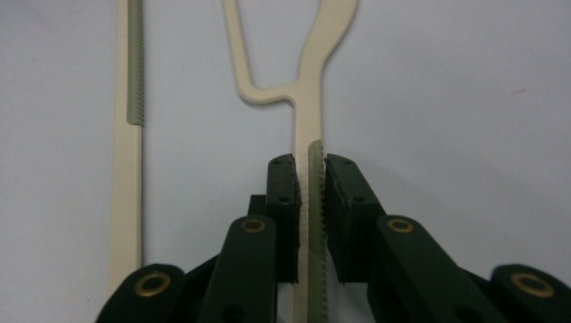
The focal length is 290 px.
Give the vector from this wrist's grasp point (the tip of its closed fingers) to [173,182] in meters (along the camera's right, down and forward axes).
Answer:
(-0.053, 0.002, 0.004)

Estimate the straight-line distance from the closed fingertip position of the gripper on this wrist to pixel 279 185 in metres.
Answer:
0.034

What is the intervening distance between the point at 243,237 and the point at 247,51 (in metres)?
0.097

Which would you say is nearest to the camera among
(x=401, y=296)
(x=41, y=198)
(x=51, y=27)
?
(x=401, y=296)

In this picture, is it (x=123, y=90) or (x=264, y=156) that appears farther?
(x=123, y=90)

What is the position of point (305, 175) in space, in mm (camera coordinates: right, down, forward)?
(6, 5, 93)

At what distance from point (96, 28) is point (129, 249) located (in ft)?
0.403

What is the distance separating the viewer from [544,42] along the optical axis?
0.122 metres

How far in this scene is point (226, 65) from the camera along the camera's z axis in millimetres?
134

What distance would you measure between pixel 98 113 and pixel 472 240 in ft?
0.519

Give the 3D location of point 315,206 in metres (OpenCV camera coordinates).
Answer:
(0.009, 0.014, 0.090)

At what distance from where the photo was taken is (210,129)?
12.3 cm

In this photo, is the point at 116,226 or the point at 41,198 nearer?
the point at 116,226

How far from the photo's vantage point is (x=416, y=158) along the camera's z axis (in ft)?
0.362

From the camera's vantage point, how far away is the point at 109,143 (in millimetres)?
121

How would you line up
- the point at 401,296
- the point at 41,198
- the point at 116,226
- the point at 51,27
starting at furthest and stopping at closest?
the point at 51,27 → the point at 41,198 → the point at 116,226 → the point at 401,296

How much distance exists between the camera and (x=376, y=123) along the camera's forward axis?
0.117 meters

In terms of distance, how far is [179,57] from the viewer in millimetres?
137

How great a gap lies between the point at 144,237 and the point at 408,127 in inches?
4.05

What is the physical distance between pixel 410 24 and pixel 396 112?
4.6 cm

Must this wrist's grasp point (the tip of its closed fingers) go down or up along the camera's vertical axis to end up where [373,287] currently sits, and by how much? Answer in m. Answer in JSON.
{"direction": "down", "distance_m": 0.025}

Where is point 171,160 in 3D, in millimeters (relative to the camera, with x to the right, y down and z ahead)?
(-47, 0, 120)

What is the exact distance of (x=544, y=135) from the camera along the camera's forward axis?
0.357ft

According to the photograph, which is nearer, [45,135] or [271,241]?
[271,241]

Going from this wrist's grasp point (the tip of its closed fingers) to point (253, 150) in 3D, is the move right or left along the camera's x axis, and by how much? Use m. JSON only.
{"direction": "left", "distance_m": 0.019}

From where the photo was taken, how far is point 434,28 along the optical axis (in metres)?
0.130

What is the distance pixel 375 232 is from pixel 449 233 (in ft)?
0.155
